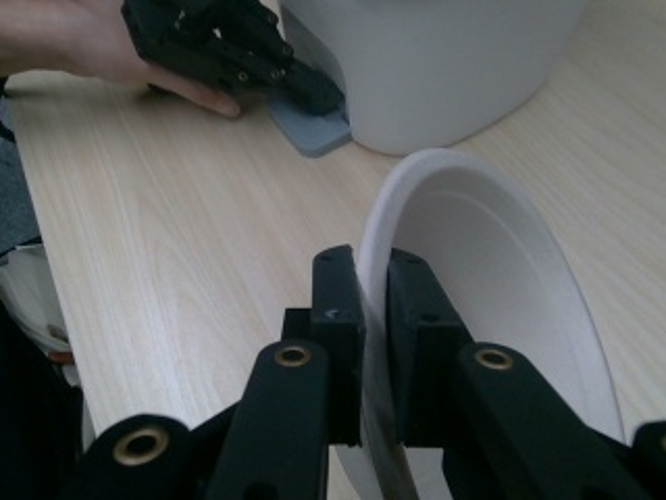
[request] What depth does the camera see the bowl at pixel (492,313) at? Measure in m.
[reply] 0.189 m
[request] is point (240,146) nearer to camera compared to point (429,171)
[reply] nope
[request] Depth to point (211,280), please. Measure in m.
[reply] 0.273 m
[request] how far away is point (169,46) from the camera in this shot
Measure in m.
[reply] 0.253 m
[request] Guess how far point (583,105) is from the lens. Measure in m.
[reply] 0.325 m
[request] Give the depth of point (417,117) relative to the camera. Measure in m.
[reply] 0.277 m
